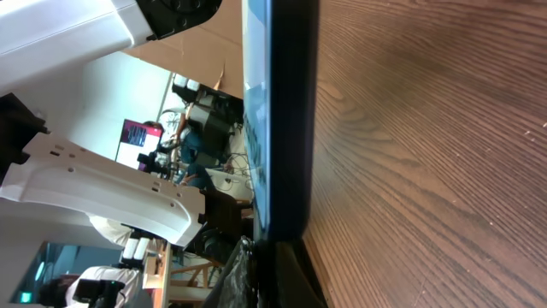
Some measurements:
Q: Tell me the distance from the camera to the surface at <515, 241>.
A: Approx. 7.7 inches.
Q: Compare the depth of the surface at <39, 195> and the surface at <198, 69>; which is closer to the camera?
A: The surface at <39, 195>.
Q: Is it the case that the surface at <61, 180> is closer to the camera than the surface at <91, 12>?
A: Nope.
